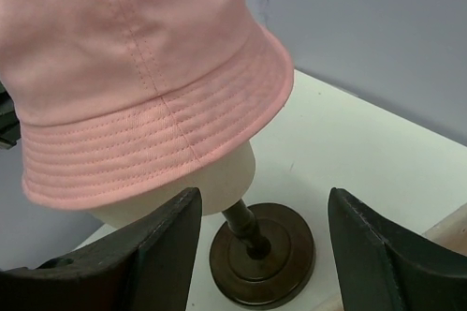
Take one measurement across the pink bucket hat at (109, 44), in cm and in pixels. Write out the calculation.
Actual size ≈ 15.3 cm
Edges: (1, 78), (244, 3)
Size in the image = sqrt((244 - 1)^2 + (78 - 3)^2) = 254 px
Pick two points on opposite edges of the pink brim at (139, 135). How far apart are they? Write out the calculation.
Actual size ≈ 20.2 cm
Edges: (22, 184), (292, 72)
Size in the image = sqrt((292 - 22)^2 + (184 - 72)^2) = 292 px
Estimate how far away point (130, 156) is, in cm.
20.6
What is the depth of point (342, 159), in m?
0.601
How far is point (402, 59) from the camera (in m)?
0.546
